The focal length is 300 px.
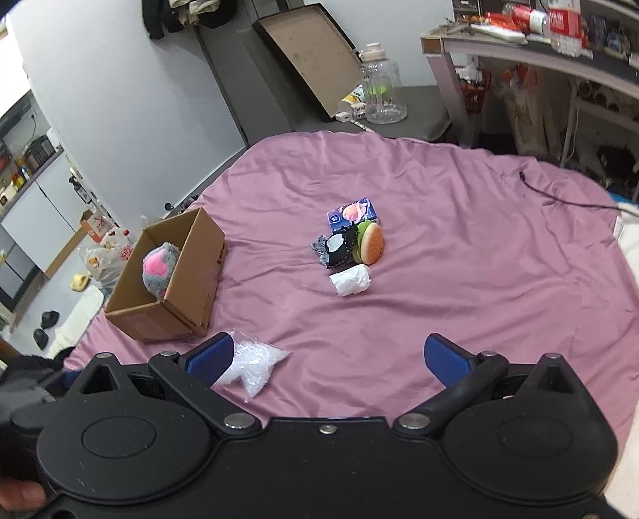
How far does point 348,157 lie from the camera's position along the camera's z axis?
60.4cm

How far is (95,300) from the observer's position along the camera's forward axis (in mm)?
1325

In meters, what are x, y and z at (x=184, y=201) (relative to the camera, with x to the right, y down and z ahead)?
(-0.833, -0.355, 1.568)

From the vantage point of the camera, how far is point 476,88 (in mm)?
668

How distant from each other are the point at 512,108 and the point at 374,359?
79.9cm

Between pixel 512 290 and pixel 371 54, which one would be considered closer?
pixel 512 290

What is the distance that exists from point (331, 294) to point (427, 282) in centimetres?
12.3

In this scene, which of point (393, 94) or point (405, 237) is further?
point (393, 94)

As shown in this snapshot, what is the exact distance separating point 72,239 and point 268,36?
2.417m

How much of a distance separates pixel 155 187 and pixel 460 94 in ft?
5.013

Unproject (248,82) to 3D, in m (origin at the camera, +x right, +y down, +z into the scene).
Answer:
(-0.437, -0.989, 1.377)

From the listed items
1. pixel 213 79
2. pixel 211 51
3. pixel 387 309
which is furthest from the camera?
pixel 213 79

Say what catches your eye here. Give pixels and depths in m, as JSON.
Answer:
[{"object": "crumpled white wad", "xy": [352, 280], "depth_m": 0.346}, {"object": "black pouch", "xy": [340, 248], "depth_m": 0.390}, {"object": "blue tissue pack", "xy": [352, 214], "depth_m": 0.456}, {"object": "leaning board", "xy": [308, 52], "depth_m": 0.810}, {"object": "bedspread", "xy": [439, 240], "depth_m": 0.389}, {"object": "plush burger", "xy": [370, 242], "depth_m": 0.385}]

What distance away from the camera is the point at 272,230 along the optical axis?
1.719 feet

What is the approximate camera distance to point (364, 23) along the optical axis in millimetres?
829

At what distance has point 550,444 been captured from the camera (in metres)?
0.039

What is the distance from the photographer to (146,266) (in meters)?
0.436

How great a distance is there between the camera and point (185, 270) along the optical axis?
1.285 ft
